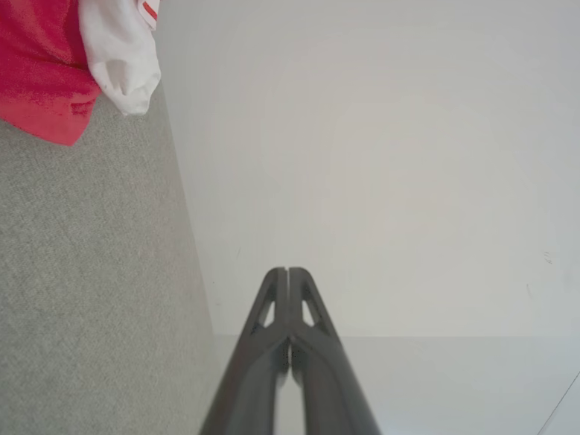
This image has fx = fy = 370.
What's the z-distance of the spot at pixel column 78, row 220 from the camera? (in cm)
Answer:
Around 22.5 centimetres.
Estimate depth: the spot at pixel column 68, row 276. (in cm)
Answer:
Around 21.1 centimetres.
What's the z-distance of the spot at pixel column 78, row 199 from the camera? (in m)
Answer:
Around 0.227 metres.
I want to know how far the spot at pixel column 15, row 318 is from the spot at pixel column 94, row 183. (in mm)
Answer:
Around 104 millimetres.
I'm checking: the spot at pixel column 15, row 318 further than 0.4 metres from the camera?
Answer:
Nope.
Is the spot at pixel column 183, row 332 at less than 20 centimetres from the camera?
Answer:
Nope.
